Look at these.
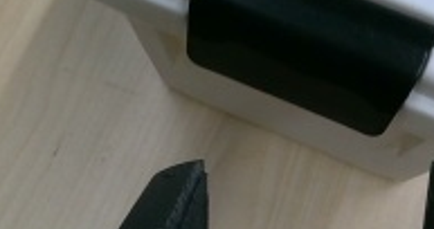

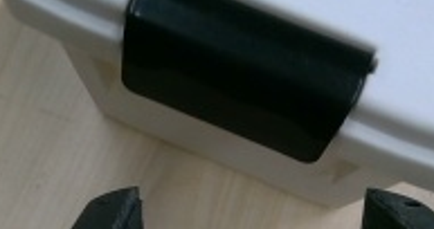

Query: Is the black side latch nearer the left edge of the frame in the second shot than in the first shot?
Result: yes
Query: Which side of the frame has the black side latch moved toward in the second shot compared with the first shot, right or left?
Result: left
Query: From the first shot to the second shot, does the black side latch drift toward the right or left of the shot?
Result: left
